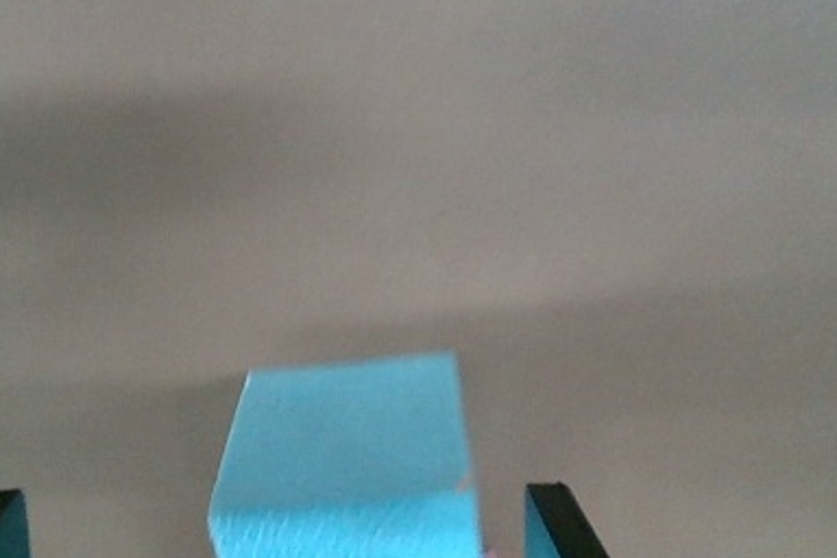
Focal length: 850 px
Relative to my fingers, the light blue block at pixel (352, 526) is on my right.
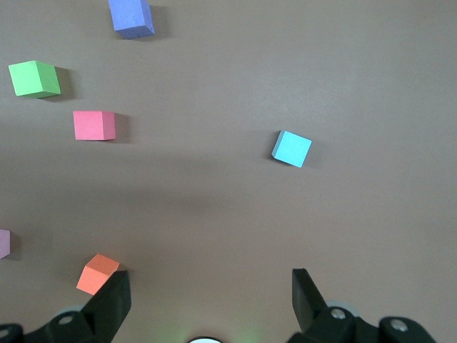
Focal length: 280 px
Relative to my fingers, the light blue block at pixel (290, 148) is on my right.
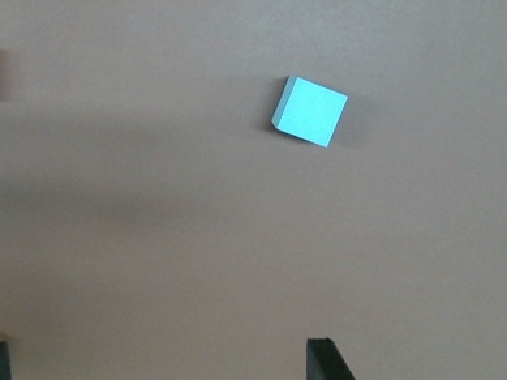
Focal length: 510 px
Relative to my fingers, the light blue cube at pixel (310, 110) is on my right.
